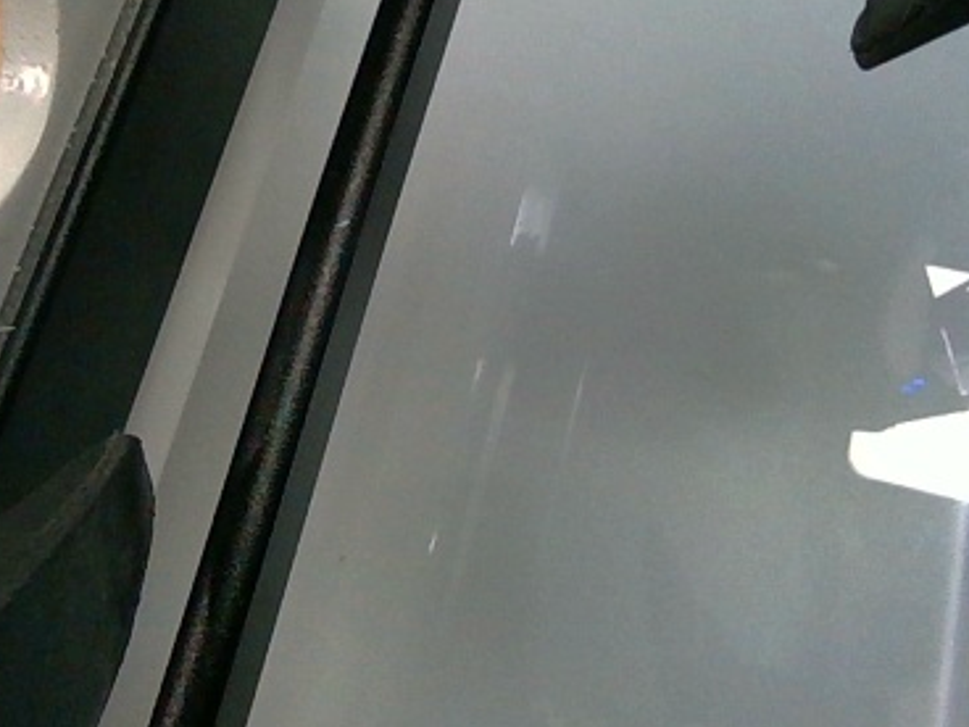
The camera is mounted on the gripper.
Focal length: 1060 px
### How far ahead of your fingertips is the handle at <364, 193>, counting only the way the gripper faces in inches? Tell me briefly.
About 1.4 in.

### For alignment with the handle at <364, 193>, what lateral step should the arm take in inches? Tell me briefly.
Just about 0.8 in left.

### in gripper-cam coordinates, is the handle at <364, 193> an up move or a down move? Tell me briefly.
Up in the wrist-cam view.

